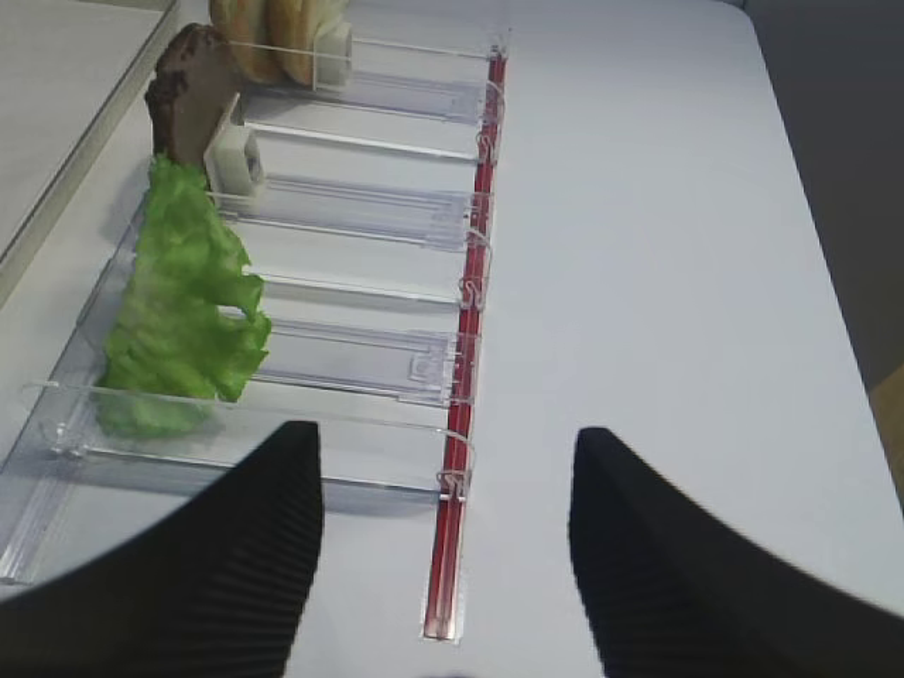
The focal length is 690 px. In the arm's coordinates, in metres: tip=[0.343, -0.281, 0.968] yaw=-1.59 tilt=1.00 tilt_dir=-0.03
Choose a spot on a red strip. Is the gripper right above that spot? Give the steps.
Red strip: at (449, 514)
Going straight down, the gripper lands at: (445, 651)
Offset right in the image ≈ 0.001 m
Offset up in the image ≈ 0.053 m
Image right, in the arm's axes = (cos(yaw), sin(yaw)) = (cos(-1.59), sin(-1.59)) = (-0.019, -1.000)
Image up, in the arm's axes = (-sin(yaw), cos(yaw)) = (1.000, -0.019)
Move = offset right * image right + offset up * image up = 0.001 * (-0.019, -1.000) + 0.053 * (1.000, -0.019) = (0.053, -0.002) m
Goal = tip + move = (0.343, -0.281) + (0.053, -0.002) = (0.396, -0.283) m
Length of the move = sqrt(0.053^2 + (-0.002)^2) = 0.053 m
Lined up (within 0.02 m)? 0.053 >= 0.02, so no
